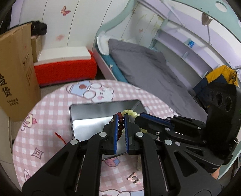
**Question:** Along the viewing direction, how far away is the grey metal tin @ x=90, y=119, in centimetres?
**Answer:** The camera is separated from the grey metal tin @ x=90, y=119 by 19 centimetres.

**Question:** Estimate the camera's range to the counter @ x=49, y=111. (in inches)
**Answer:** Measured from the camera, the counter @ x=49, y=111 is 6 inches away.

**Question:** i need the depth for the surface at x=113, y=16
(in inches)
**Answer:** The z-distance from the camera to the surface at x=113, y=16 is 37 inches.

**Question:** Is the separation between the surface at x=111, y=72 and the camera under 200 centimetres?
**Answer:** Yes.

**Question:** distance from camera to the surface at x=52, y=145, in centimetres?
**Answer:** The distance from the camera to the surface at x=52, y=145 is 12 centimetres.

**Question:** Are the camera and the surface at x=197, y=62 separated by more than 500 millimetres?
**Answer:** Yes.

